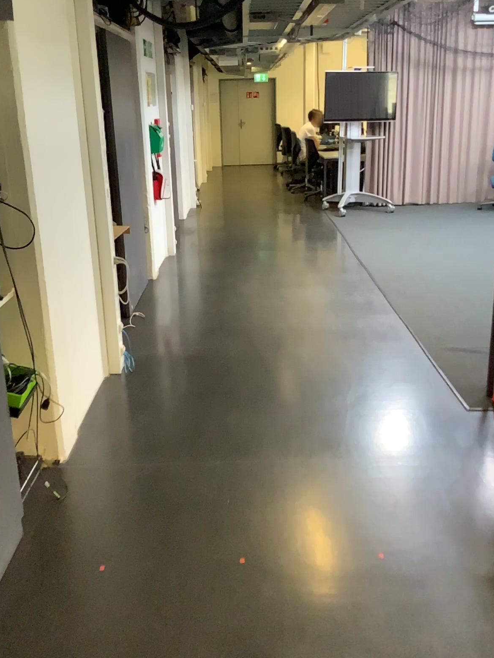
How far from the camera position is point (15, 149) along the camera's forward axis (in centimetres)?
261

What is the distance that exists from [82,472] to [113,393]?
84 cm

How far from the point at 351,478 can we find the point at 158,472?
85 centimetres

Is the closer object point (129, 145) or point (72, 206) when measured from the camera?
point (72, 206)

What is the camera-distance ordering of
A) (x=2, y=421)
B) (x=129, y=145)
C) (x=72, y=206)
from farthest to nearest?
(x=129, y=145) > (x=72, y=206) > (x=2, y=421)

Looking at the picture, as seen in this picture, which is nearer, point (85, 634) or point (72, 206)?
point (85, 634)

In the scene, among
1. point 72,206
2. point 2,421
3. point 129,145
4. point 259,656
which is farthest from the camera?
point 129,145

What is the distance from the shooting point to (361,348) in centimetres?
439

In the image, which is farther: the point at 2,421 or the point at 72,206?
the point at 72,206

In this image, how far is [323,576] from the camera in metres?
2.36

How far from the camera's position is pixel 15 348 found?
9.33 ft

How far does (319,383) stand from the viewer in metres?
3.90

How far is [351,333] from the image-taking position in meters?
4.67

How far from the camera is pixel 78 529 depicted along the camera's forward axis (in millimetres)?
2626

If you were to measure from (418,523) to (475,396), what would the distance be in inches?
51.0

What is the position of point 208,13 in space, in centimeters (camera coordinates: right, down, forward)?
(-19, -161, 336)

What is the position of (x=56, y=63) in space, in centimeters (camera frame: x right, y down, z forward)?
(-91, -127, 315)

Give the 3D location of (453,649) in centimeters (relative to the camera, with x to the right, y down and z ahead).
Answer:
(61, 95, 205)

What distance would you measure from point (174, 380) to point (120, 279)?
78 cm

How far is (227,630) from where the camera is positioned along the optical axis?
215 cm

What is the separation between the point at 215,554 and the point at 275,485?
51cm

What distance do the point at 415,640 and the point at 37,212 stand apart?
215cm

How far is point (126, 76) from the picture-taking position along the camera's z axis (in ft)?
15.5
